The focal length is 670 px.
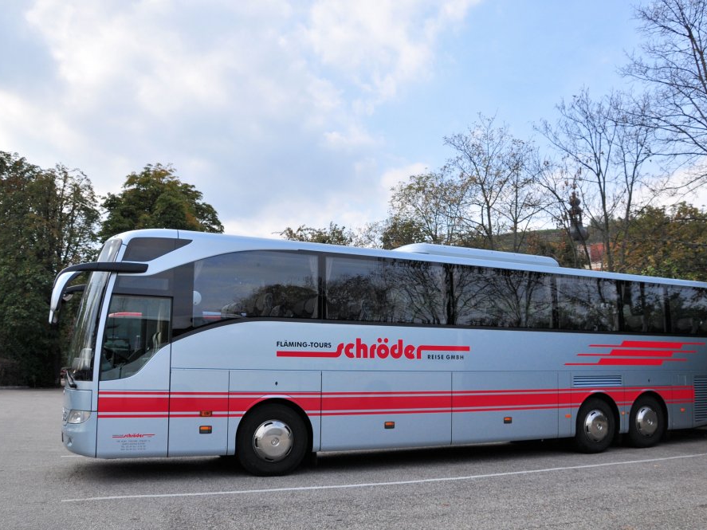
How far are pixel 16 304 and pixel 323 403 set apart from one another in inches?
1277

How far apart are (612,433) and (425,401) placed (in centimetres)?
470

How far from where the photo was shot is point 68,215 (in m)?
41.2

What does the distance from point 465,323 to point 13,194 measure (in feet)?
121

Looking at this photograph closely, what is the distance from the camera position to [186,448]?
29.9ft

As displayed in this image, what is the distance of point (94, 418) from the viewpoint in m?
8.65

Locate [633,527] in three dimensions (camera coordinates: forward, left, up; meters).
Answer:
(6.75, -2.83, -2.65)

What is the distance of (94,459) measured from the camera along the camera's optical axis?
1091 centimetres

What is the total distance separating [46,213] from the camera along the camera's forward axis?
40841 millimetres

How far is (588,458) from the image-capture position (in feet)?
39.9

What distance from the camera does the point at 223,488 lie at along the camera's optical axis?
856 cm

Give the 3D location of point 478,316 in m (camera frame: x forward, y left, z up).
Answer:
(11.64, -2.18, -0.90)

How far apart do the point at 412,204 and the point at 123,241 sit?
24.5 meters

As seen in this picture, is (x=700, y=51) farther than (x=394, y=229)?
No

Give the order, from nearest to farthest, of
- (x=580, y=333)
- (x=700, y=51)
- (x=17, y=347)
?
(x=580, y=333)
(x=700, y=51)
(x=17, y=347)

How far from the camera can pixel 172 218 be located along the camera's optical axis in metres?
37.6

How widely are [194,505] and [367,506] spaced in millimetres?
1930

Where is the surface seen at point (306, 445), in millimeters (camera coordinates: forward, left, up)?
(9977, 698, -2679)

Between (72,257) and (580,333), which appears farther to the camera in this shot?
(72,257)

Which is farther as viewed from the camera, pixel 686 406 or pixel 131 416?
pixel 686 406

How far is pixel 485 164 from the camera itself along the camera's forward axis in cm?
2827

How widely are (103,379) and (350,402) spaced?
3600 millimetres

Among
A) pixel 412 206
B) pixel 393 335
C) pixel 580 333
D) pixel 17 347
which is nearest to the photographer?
pixel 393 335
